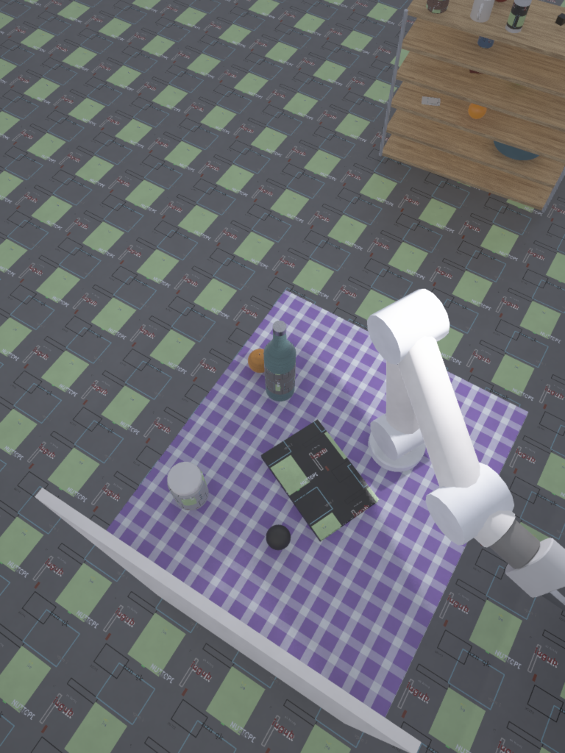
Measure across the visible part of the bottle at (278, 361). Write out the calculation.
Real size ~ 7.1 cm
Endpoints: (264, 361), (295, 361)
Apparent size = 295 - 264 = 31 px
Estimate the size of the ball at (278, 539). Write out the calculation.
Real size ~ 5.4 cm
Endpoints: (278, 524), (278, 549)
Apparent size = 549 - 524 = 25 px
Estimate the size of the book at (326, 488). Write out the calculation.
Real size ~ 24.8 cm
Endpoints: (290, 436), (349, 520)
Apparent size = sqrt((349 - 290)**2 + (520 - 436)**2) = 103 px
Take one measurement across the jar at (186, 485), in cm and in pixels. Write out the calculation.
Real size ~ 7.6 cm
Endpoints: (172, 493), (203, 478)
Apparent size = sqrt((203 - 172)**2 + (493 - 478)**2) = 34 px
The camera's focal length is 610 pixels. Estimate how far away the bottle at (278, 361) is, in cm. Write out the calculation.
Depth = focal length * real size / apparent size = 610 * 7.1 / 31 = 139.7 cm
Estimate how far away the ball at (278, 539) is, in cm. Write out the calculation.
Depth = focal length * real size / apparent size = 610 * 5.4 / 25 = 131.8 cm
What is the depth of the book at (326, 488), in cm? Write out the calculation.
Depth = focal length * real size / apparent size = 610 * 24.8 / 103 = 146.9 cm
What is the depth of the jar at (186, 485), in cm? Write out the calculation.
Depth = focal length * real size / apparent size = 610 * 7.6 / 34 = 136.4 cm
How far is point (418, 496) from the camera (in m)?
1.456
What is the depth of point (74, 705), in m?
1.990
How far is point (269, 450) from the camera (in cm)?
149.3
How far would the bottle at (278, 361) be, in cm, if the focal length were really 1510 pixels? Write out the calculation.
Depth = focal length * real size / apparent size = 1510 * 7.1 / 31 = 345.8 cm
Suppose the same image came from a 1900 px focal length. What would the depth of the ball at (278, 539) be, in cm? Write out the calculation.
Depth = focal length * real size / apparent size = 1900 * 5.4 / 25 = 410.4 cm
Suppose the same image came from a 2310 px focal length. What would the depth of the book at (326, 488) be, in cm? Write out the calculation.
Depth = focal length * real size / apparent size = 2310 * 24.8 / 103 = 556.2 cm
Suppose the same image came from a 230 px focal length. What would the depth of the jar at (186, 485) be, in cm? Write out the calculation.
Depth = focal length * real size / apparent size = 230 * 7.6 / 34 = 51.4 cm
